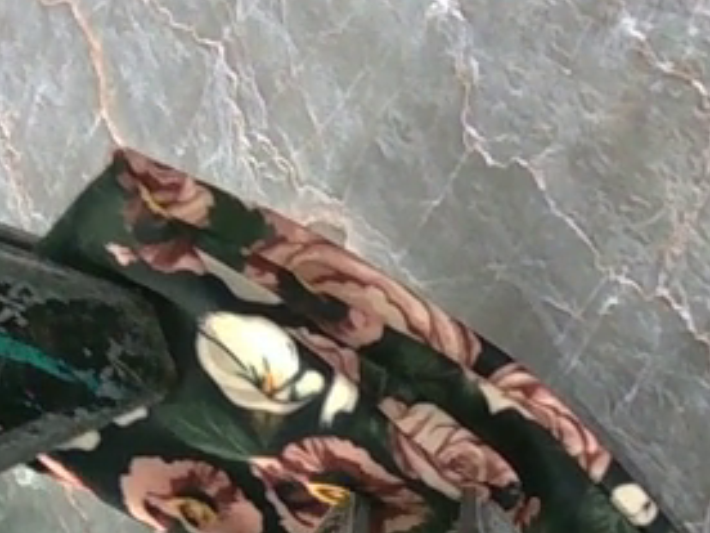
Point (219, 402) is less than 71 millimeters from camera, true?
no

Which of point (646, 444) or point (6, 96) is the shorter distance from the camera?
point (646, 444)

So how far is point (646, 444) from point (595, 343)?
approx. 17 millimeters

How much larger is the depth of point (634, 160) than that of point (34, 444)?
approx. 32 millimeters

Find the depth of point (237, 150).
approx. 230 millimeters

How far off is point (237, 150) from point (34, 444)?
approx. 110 millimeters

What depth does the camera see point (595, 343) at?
approx. 162 millimeters

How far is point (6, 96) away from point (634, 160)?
approx. 198 millimeters

